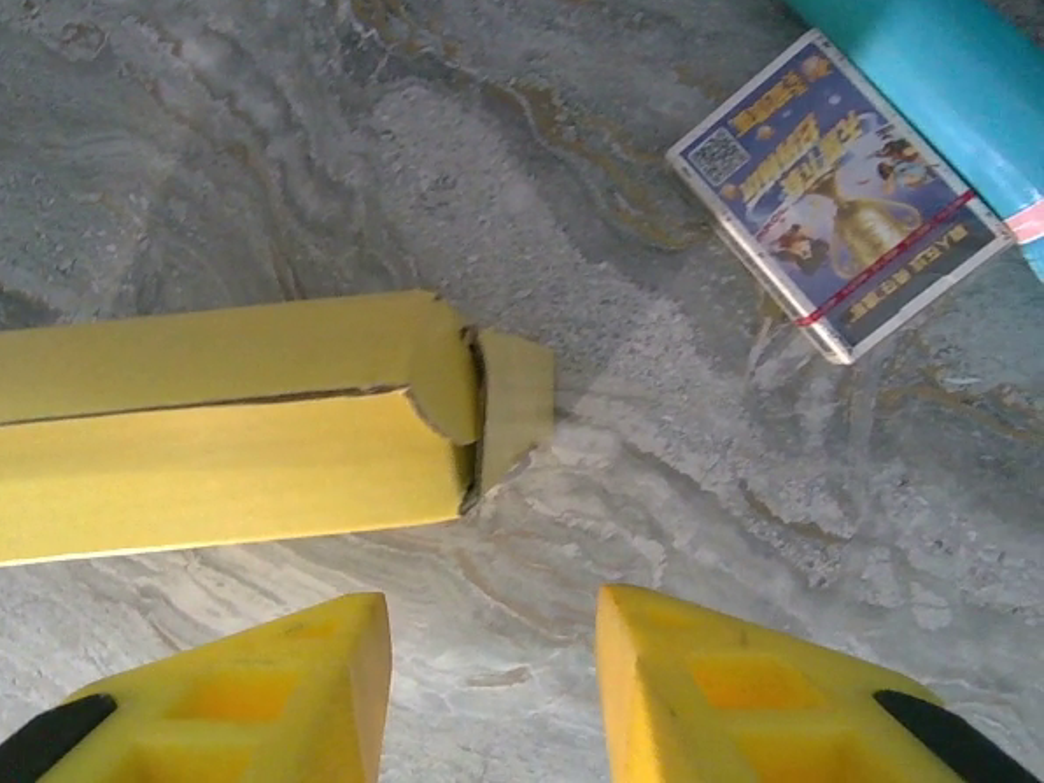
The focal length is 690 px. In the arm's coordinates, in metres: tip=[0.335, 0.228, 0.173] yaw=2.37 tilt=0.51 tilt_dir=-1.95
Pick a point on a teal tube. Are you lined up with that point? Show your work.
Teal tube: pixel (929, 42)
Going straight down, the gripper lands at: (582, 472)
Error right in the picture ≈ 0.104 m
Error up in the picture ≈ 0.127 m
Picture right, in the arm's axes = (cos(yaw), sin(yaw)) = (cos(2.37), sin(2.37)) = (-0.717, 0.697)
Picture up, in the arm's axes = (-sin(yaw), cos(yaw)) = (-0.697, -0.717)
Move = error right × picture right + error up × picture up = 0.104 × (-0.717, 0.697) + 0.127 × (-0.697, -0.717) = (-0.163, -0.019) m
New position = tip + move = (0.335, 0.228) + (-0.163, -0.019) = (0.172, 0.209) m
Length of the move = √((-0.163)² + (-0.019)²) = 0.164 m
Lined up (within 0.02 m)? 0.164 ≥ 0.02, so no
